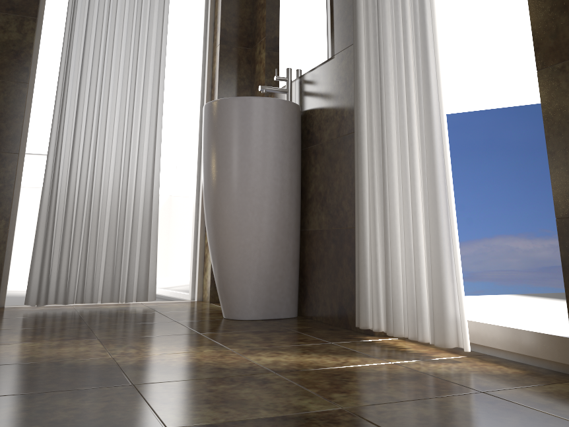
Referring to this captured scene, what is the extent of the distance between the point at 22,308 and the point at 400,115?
2.03 meters

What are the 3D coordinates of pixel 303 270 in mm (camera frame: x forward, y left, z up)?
(2599, -81, -237)

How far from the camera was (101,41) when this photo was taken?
9.57 ft

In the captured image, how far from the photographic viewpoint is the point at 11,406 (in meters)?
1.19

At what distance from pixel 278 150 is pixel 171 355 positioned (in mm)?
1000

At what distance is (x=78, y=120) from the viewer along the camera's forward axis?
9.36 ft

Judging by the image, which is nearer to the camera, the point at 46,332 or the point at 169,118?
the point at 46,332

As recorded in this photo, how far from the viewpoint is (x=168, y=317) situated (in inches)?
101

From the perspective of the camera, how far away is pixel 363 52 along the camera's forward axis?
82.2 inches

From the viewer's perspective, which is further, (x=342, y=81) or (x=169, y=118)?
(x=169, y=118)

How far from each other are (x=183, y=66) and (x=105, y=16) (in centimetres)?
79

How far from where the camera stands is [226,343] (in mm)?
1913

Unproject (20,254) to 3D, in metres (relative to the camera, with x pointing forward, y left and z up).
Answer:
(5.05, 2.25, -0.33)

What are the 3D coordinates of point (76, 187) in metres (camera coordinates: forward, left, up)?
(2.89, 1.03, 0.13)

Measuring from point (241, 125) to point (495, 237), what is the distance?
14.4 metres

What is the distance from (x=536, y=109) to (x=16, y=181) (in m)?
14.8

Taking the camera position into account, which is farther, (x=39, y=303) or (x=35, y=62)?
(x=35, y=62)

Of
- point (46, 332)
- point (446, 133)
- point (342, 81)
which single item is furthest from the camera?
point (342, 81)

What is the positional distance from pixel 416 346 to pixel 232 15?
2.21 m

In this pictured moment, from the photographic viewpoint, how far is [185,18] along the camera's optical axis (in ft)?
12.1

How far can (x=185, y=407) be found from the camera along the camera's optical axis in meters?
1.19

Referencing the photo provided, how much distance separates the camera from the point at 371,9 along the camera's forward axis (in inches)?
78.2

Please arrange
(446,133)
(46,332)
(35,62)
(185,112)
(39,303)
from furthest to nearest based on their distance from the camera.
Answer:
(185,112)
(35,62)
(39,303)
(46,332)
(446,133)
